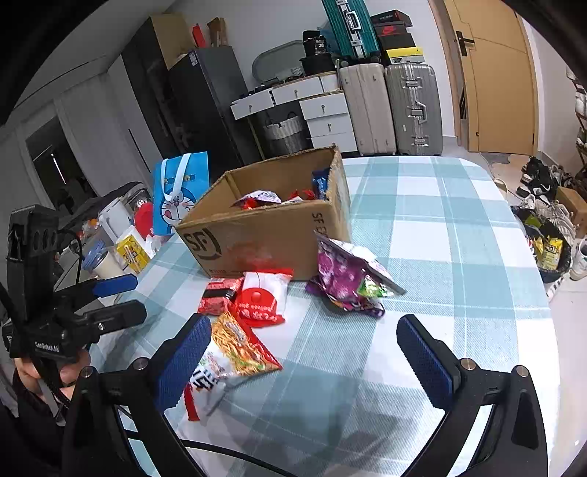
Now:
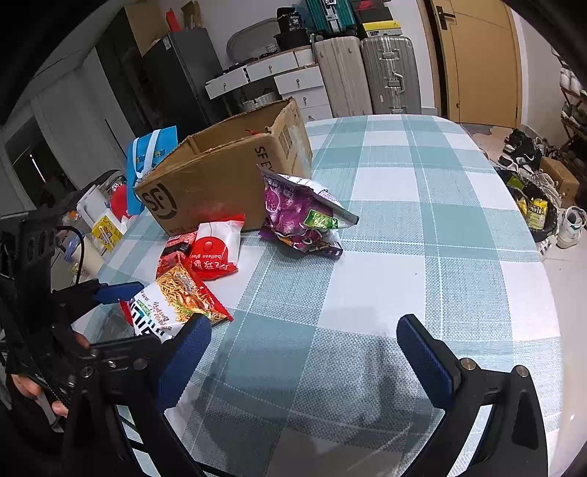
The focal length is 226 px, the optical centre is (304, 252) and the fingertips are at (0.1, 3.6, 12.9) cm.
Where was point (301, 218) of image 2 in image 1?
[354, 286]
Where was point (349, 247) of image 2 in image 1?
[389, 306]
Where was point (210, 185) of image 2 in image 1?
[260, 237]
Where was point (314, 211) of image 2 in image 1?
[367, 280]
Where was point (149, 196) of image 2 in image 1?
[191, 237]
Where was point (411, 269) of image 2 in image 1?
[442, 329]
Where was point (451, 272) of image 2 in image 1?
[475, 332]
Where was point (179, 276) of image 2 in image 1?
[229, 325]
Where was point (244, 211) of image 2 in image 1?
[292, 266]
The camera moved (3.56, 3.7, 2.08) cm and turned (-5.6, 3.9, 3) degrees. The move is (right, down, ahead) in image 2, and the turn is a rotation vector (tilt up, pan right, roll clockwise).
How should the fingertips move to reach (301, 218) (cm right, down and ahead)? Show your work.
In image 1: (354, 286)
Lens distortion: small
With the camera's turn undone = (354, 286) rotated by (5.6, -3.9, -3) degrees = (339, 261)
Parallax in y = 261 - 218 = 43 px
Pixels from centre = 261 - 252 = 9 px
Depth = (focal length * move down - pixels from centre * move ahead) / parallax = (226 * 3.7 - 9 * 2.08) / 43 = (836.2 - 18.72) / 43 = 817.48 / 43 = 19.0 cm
Right of the camera = (x - centre x) * depth / focal length = (301 - 304) * 19.0 / 226 = -0.3 cm
Down from the camera = (y - centre y) * depth / focal length = (218 - 252) * 19.0 / 226 = -2.9 cm
Offset = (right, down, depth) - fingertips = (-0.3, -2.9, 19.0) - (0.1, 3.6, 12.9) = (-0.4, -6.5, 6.1) cm
If I closed now, would that point be between the fingertips? no
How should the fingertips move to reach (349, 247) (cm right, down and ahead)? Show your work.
In image 1: (389, 306)
Lens distortion: too large to triangulate
Depth by eye ~ 21.9 cm
Right of the camera = (x - centre x) * depth / focal length = (349 - 304) * 21.9 / 226 = 4.4 cm
Down from the camera = (y - centre y) * depth / focal length = (247 - 252) * 21.9 / 226 = -0.5 cm
Offset = (right, down, depth) - fingertips = (4.4, -0.5, 21.9) - (0.1, 3.6, 12.9) = (4.3, -4.1, 9.0) cm
If I closed now, would that point be between the fingertips? no
